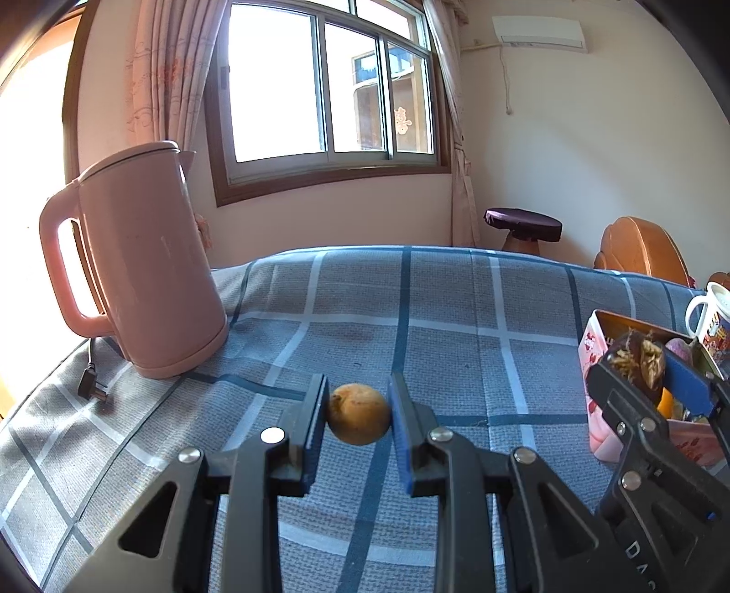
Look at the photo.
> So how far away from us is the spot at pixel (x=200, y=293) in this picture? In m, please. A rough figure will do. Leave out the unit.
0.26
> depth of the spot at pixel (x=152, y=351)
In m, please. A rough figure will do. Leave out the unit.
0.23
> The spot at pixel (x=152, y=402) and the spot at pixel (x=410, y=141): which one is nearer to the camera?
spot at pixel (x=152, y=402)
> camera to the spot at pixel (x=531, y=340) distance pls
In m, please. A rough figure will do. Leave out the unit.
0.25
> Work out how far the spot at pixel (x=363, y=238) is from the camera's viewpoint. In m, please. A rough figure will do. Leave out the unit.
1.50
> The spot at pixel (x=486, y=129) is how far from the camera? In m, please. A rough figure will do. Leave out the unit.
1.83
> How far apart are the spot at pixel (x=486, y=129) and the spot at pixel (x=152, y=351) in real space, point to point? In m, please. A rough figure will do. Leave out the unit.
2.63
